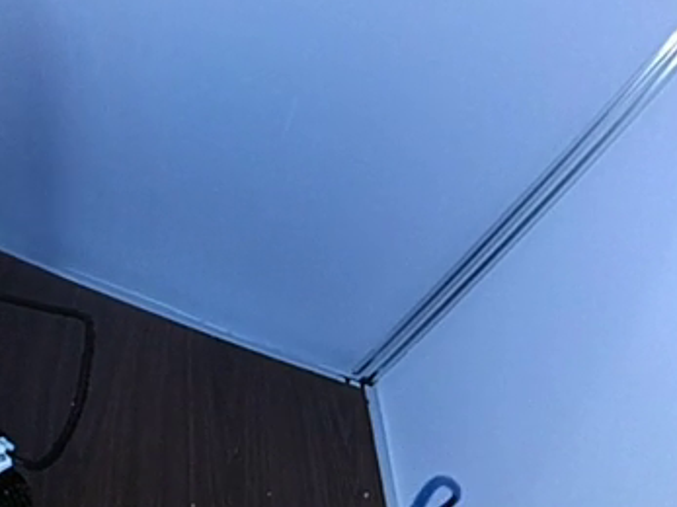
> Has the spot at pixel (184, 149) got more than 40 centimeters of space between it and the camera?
yes
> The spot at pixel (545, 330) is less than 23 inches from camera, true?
no
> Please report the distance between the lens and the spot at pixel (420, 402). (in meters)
0.967 meters from the camera.
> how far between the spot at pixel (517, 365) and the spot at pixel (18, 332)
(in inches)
~24.5 inches
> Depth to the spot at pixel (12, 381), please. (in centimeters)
Depth: 66.6 centimeters.
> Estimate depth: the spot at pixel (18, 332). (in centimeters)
That's 71.7 centimeters.
